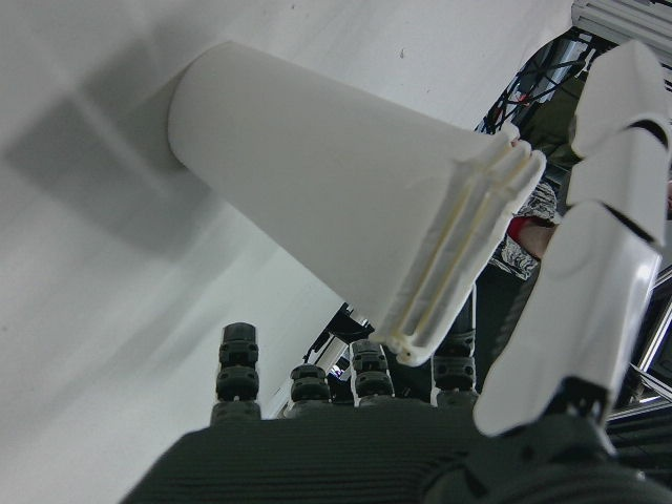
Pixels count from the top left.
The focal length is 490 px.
**The spot at (96, 46) is it farther from camera than the spot at (152, 128)?**
no

**How far into the scene is the spot at (125, 260), counting from the camera? Round it. Tell me briefly.**
Looks like 20 centimetres.

**What's the spatial distance between the spot at (621, 60) and the spot at (441, 377)? Round it. Tell me briefly.**
About 14 centimetres.

**how far the spot at (494, 235) from the spot at (125, 260)
Round it. Tell me briefly.**
I get 15 centimetres.

**Which of these is closer to the viewer: the spot at (494, 235) or the spot at (441, 377)? Tell me briefly.**
Pretty sure it's the spot at (494, 235).

**Depth reading at the spot at (621, 60)? Round it. Tell me briefly.**
Around 10 centimetres.

**Measure the spot at (152, 128) to the spot at (553, 296), straight line. Round it. Tell me briefly.**
roughly 14 centimetres

**Find the distance between the spot at (553, 296) and the camera. Round it. Tell me briefly.**
Roughly 8 centimetres.

